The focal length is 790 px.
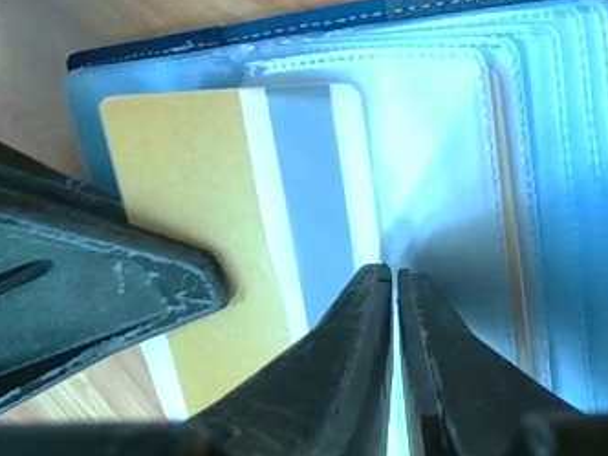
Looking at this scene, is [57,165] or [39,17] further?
[57,165]

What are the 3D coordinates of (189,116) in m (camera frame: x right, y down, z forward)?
(-0.022, -0.022, 0.157)

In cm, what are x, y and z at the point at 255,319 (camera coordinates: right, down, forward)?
(-1.0, 1.9, 17.1)

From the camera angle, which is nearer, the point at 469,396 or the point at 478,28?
the point at 469,396

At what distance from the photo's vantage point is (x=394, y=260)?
150 millimetres

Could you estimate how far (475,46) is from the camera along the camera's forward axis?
0.402 ft

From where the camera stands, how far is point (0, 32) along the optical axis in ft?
0.786

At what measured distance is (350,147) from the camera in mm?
148

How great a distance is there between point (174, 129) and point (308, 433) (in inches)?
3.90

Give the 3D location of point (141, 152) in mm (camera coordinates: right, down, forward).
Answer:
(-33, -16, 168)

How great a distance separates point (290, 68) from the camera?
154 millimetres

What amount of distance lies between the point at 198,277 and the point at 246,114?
3.7 cm

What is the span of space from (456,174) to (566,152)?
2.2cm

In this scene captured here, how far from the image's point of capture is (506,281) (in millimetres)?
132

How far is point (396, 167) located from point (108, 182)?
9.2 cm

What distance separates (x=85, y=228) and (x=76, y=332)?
0.025 m

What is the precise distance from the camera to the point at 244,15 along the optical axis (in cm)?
16.7

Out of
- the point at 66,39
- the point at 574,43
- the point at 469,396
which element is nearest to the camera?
the point at 469,396

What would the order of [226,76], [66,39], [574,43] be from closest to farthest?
[574,43] < [226,76] < [66,39]

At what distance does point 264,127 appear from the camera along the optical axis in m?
0.147

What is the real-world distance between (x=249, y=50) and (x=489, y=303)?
0.071 m

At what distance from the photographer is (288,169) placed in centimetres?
15.0

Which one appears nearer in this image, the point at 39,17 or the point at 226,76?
the point at 226,76
